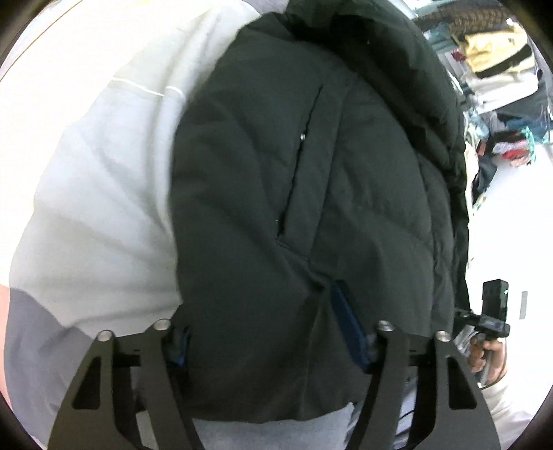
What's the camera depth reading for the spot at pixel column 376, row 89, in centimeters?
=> 23 centimetres
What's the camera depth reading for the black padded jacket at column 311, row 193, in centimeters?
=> 13 centimetres
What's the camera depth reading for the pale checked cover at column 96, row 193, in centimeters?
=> 10 centimetres
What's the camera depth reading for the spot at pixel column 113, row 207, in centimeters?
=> 11 centimetres
